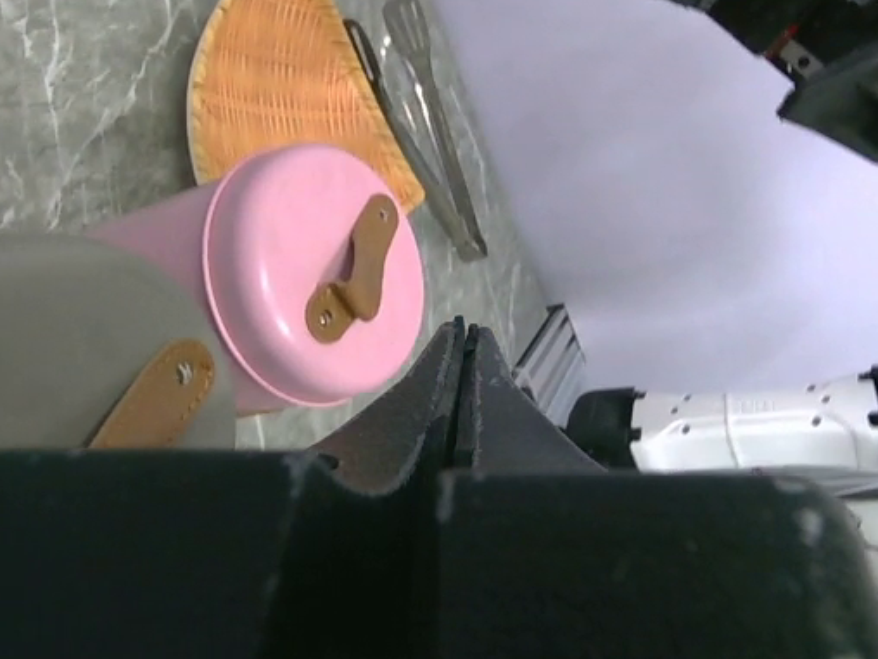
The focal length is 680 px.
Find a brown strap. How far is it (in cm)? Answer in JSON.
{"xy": [170, 391], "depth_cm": 17.9}
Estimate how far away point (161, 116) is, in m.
0.407
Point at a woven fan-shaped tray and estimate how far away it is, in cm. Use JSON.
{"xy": [277, 73], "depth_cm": 48.8}
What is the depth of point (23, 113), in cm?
33.3
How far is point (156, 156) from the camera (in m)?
0.397
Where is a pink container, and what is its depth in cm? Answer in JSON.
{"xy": [261, 236], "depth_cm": 24.1}
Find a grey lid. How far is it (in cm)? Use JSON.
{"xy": [57, 319], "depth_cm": 15.7}
